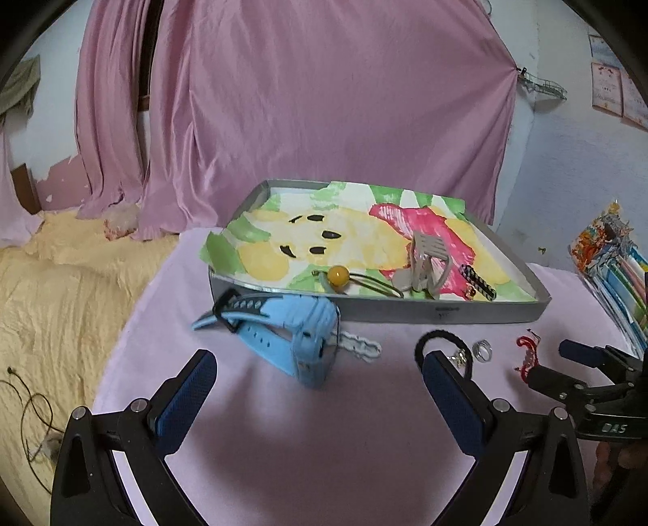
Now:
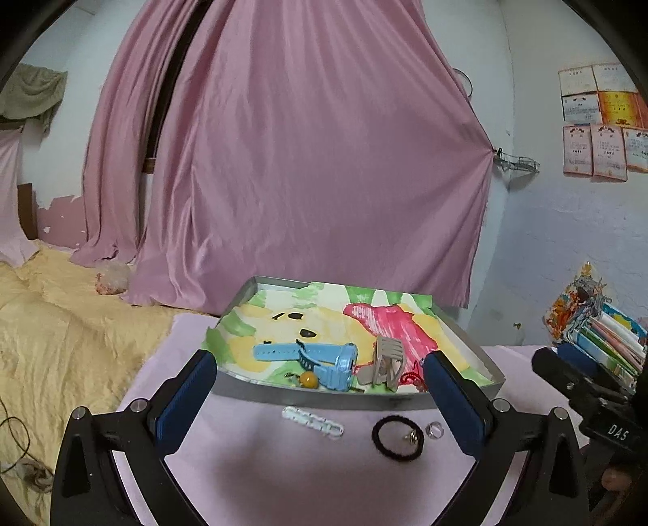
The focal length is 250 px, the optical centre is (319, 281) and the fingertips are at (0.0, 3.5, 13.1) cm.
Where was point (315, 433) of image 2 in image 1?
[346, 355]
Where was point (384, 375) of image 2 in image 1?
[424, 280]
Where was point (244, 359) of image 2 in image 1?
[257, 267]
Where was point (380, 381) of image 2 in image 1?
[420, 287]
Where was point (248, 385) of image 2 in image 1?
[262, 294]
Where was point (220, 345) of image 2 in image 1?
[227, 253]
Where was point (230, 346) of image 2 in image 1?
[239, 253]
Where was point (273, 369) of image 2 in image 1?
[292, 276]
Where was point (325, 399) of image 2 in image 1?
[358, 308]
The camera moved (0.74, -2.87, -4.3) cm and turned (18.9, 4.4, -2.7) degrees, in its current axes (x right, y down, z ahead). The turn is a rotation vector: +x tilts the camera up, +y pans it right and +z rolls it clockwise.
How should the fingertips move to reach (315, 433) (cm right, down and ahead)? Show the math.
Same point in image 1: (346, 355)
Lens distortion: too large to triangulate
Depth by eye ≈ 18.8 cm
Right of the camera ≈ -0.4 cm
Down from the camera ≈ 13.2 cm
From the fingertips = (right, down, depth) − fingertips = (-0.4, 13.2, 18.8) − (0.0, 3.5, 13.1) = (-0.4, 9.7, 5.7) cm
Is that point where the fingertips would close? no
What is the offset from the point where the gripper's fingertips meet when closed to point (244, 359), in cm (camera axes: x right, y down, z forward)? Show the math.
Same point in image 1: (257, 267)
Lens distortion: too large to triangulate
Depth by eye ≈ 25.0 cm
Right of the camera ≈ -8.1 cm
Down from the camera ≈ 8.3 cm
From the fingertips = (right, down, depth) − fingertips = (-8.1, 8.3, 25.0) − (0.0, 3.5, 13.1) = (-8.1, 4.8, 11.9) cm
Is that point where the fingertips would close? no
